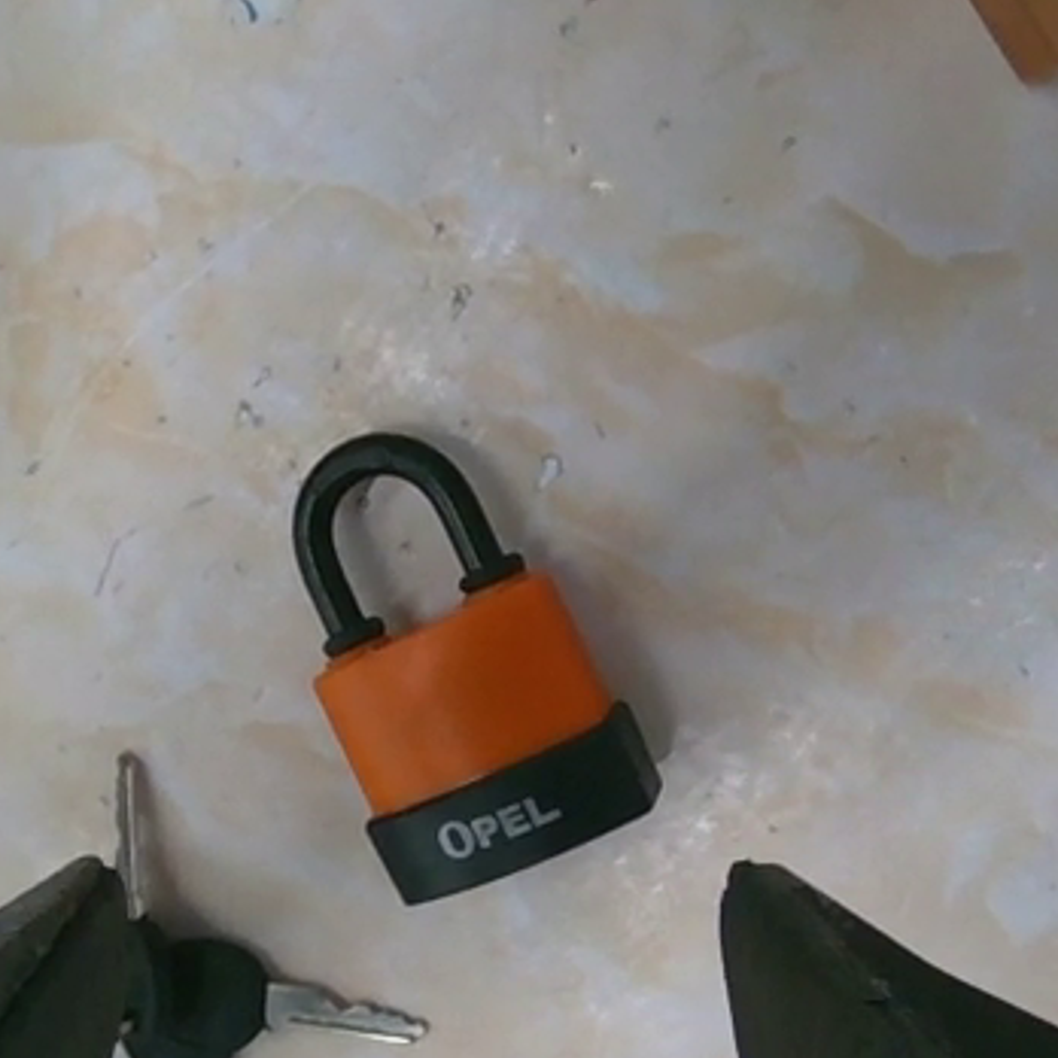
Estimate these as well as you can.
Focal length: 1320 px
Input: Jaw opening for the lock at pixel 490,740, in inches? Use a full sentence.
Output: The span of the lock at pixel 490,740 from edge to edge is 1.7 inches.
Input: What's the camera depth reading for the lock at pixel 490,740, in inches? Use a full sentence.
Output: Looking through the camera, the lock at pixel 490,740 is about 8.1 inches away.
Input: longest dimension the lock at pixel 490,740
(Unit: inches) Use a full sentence.
Output: Tip to tip, the lock at pixel 490,740 measures about 2.8 inches.
